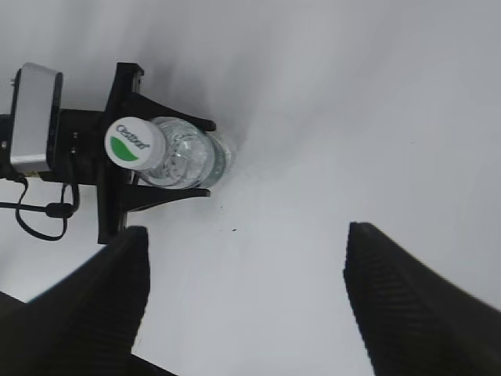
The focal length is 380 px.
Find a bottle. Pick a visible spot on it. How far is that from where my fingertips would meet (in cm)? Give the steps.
Where the fingertips would meet: pixel (248, 254), depth ≈ 12.1 cm
Bottle: pixel (149, 150), depth ≈ 24.4 cm
Forward = object depth − fingertip depth = 24.4 − 12.1 = 12.3 cm
Right of the fingertips ≈ -6.4 cm
Down from the fingertips ≈ -4.0 cm
Straight-line distance = √(forward² + right² + down²) = √(12.3² + (-6.4)² + (-4.0)²) = 14.4 cm
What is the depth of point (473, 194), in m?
0.367
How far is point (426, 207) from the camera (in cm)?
37.3
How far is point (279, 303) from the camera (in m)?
0.395
